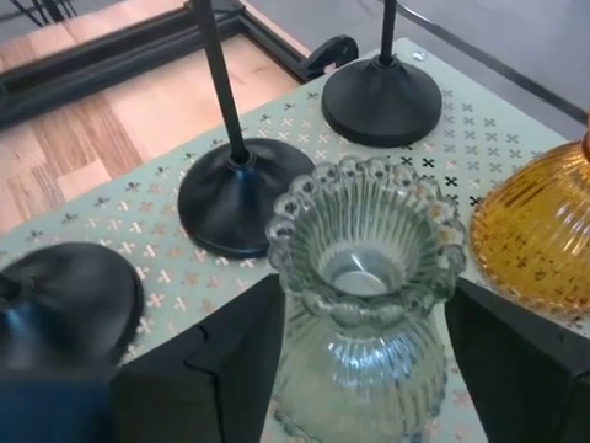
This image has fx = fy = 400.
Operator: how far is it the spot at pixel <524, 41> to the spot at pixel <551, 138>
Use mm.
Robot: As the crow flies, the spot at pixel <524, 41> to the spot at pixel <551, 138> is 2178 mm.
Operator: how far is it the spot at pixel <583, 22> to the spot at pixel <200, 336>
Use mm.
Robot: As the crow flies, the spot at pixel <583, 22> to the spot at pixel <200, 336> is 2661 mm.
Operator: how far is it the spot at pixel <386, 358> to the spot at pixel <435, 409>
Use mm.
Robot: As the crow flies, the spot at pixel <386, 358> to the spot at pixel <435, 409> is 46 mm.
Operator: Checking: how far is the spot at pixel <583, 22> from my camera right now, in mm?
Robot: The depth of the spot at pixel <583, 22> is 1975 mm.
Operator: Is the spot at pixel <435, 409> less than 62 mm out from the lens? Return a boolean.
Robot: False
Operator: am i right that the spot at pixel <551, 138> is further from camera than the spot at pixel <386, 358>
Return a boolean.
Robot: True
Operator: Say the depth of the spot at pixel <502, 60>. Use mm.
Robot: The z-distance from the camera to the spot at pixel <502, 60> is 1846 mm.
